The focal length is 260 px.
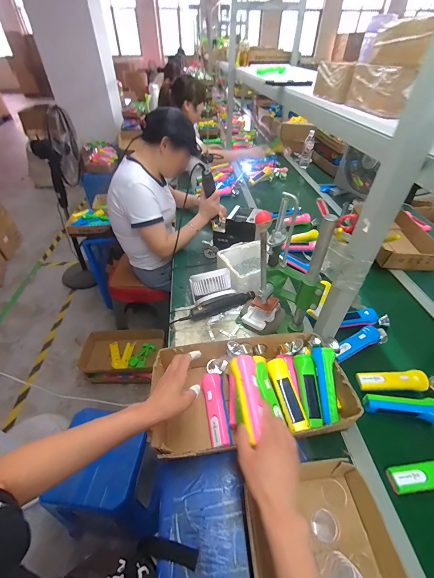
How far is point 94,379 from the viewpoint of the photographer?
140.2 cm

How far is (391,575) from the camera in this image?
412 millimetres

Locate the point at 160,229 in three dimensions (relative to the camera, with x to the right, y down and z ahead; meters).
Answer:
(-0.223, -0.234, 1.021)

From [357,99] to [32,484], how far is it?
0.90m

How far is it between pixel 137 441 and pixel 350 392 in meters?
0.65

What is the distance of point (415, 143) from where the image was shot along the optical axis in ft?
1.22

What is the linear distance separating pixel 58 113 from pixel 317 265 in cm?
165.0

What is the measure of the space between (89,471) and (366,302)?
3.725 feet

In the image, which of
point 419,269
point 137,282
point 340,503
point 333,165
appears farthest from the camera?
point 333,165

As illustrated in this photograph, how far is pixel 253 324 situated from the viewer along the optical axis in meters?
0.76

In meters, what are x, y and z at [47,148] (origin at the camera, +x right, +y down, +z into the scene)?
(-1.002, -0.829, 1.532)

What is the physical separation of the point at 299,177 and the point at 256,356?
1.67 meters

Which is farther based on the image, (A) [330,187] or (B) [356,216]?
(A) [330,187]

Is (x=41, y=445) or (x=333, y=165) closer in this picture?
(x=41, y=445)

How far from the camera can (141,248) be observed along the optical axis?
3.692 feet

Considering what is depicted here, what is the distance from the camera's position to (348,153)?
1.40 meters

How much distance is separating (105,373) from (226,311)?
0.90 metres

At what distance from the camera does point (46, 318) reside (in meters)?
1.77

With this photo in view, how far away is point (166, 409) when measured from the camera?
468 mm

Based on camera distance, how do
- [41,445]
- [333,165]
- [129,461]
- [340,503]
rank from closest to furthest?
[41,445], [340,503], [129,461], [333,165]

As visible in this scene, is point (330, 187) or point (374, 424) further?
point (330, 187)

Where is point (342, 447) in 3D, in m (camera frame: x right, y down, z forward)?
(0.272, 0.344, 0.562)

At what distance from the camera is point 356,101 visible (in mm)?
566
